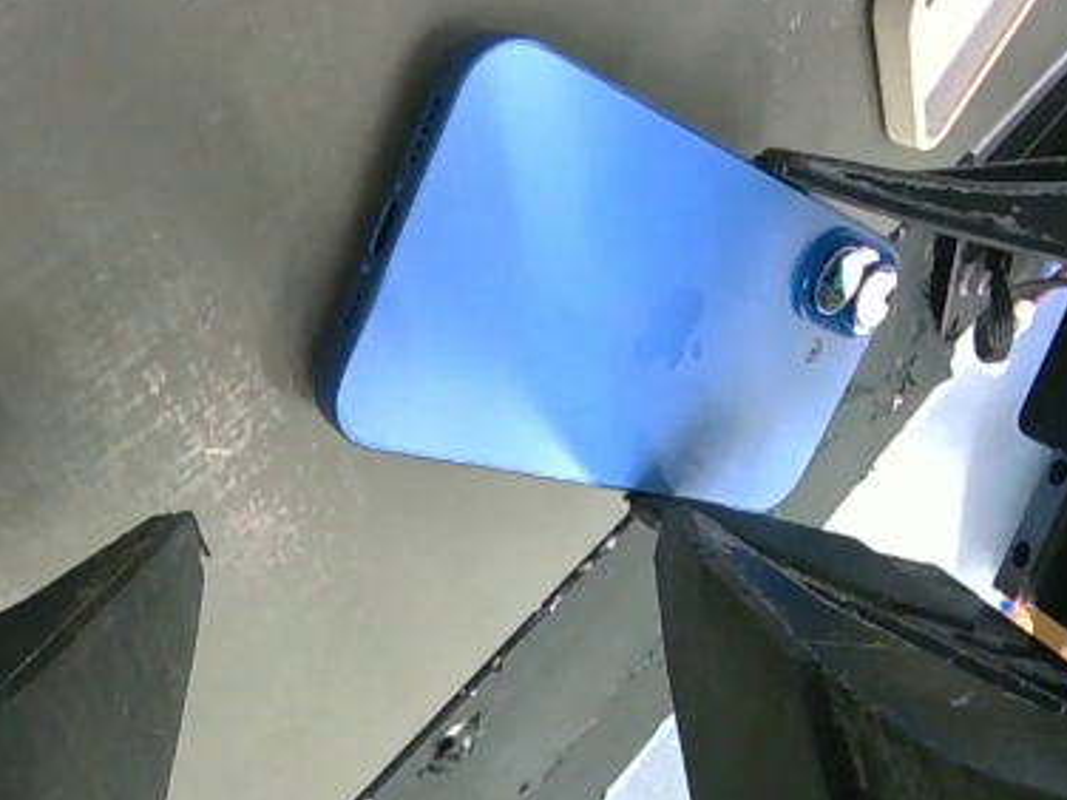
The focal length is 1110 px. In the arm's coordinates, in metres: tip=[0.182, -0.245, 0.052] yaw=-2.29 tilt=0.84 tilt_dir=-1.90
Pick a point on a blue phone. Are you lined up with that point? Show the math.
Blue phone: at (568, 310)
Where the gripper would land if lowered straight down: (229, 418)
Error right in the picture ≈ 0.064 m
Error up in the picture ≈ 0.000 m
Picture right, in the arm's axes = (cos(yaw), sin(yaw)) = (cos(-2.29), sin(-2.29)) = (-0.659, -0.752)
Picture up, in the arm's axes = (-sin(yaw), cos(yaw)) = (0.752, -0.659)
Move = error right · picture right + error up · picture up = 0.064 · (-0.659, -0.752) + 0.000 · (0.752, -0.659) = (-0.042, -0.048) m
Target = tip + move = (0.182, -0.245) + (-0.042, -0.048) = (0.140, -0.293) m
Distance to move = √((-0.042)² + (-0.048)²) = 0.064 m
Lined up (within 0.02 m)? 0.064 ≥ 0.02, so no
